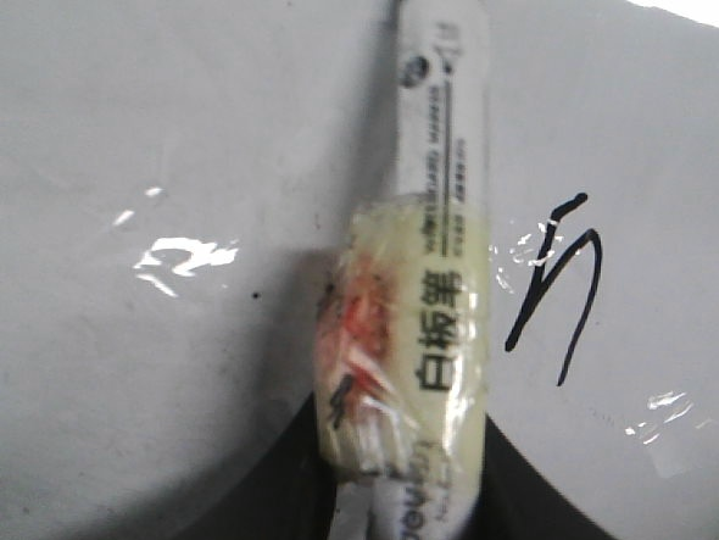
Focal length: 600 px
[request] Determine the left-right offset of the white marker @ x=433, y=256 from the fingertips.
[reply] right: 0.6 centimeters
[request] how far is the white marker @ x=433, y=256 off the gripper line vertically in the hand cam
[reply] up: 4.6 centimeters
